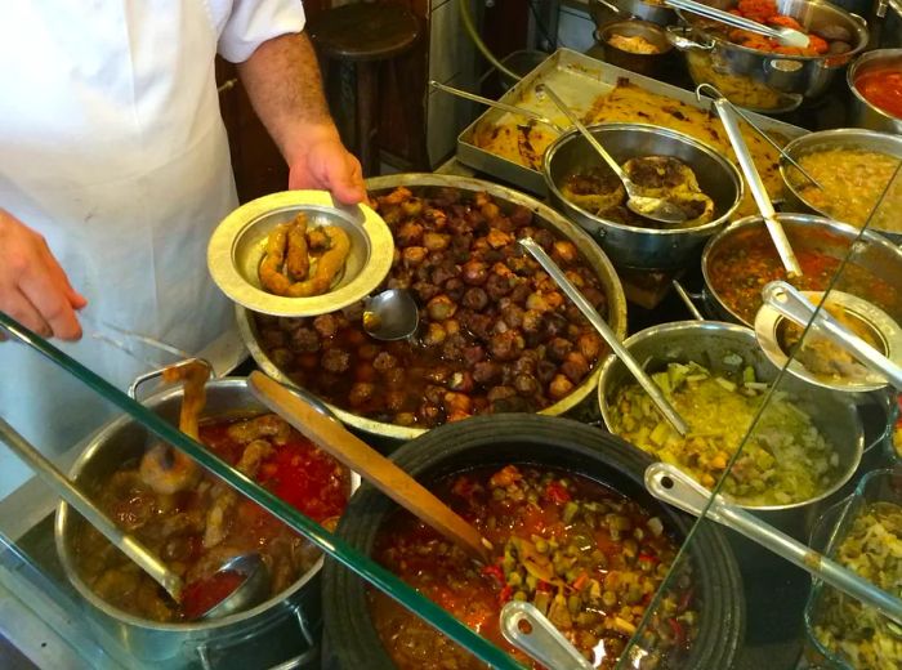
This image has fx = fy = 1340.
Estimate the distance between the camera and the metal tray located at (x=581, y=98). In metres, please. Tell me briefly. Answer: 2.24 m.
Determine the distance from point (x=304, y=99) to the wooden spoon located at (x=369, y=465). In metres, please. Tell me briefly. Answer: Best guess: 0.72 m.
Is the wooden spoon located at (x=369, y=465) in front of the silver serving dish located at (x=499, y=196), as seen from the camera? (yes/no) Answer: Yes.
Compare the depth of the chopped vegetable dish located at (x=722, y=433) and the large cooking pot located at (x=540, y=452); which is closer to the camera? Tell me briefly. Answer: Should be the large cooking pot.
